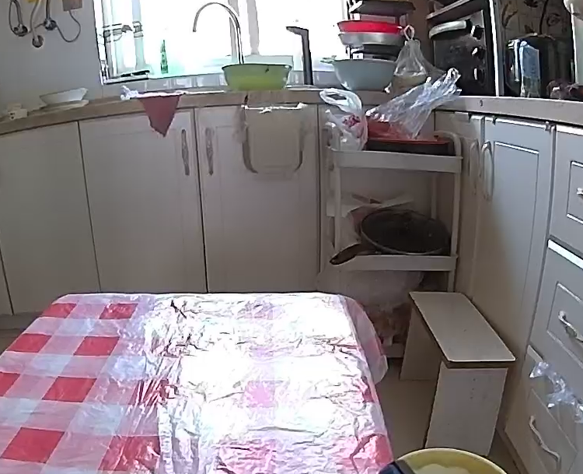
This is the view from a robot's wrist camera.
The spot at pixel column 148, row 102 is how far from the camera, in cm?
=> Roughly 137.7 cm from the viewpoint.
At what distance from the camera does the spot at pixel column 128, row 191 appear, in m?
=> That's 1.454 m.
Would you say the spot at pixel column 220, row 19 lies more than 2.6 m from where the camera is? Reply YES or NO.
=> NO
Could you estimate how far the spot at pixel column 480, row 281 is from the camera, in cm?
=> The depth is 117.9 cm.
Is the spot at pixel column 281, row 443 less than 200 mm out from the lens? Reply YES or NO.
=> NO
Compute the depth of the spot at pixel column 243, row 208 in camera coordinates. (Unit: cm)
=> Somewhere near 148.1 cm.
